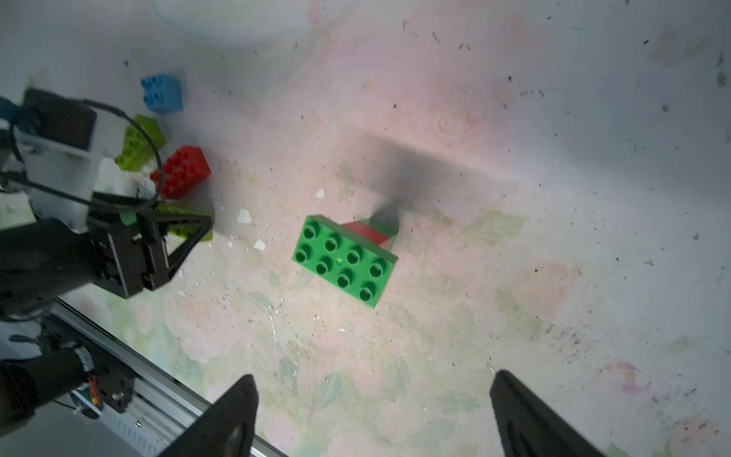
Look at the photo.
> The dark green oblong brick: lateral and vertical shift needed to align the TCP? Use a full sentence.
For the TCP to aim directly at the dark green oblong brick, the required in-plane correction is 1.7 centimetres left and 0.3 centimetres up.
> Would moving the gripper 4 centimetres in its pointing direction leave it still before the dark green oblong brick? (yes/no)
yes
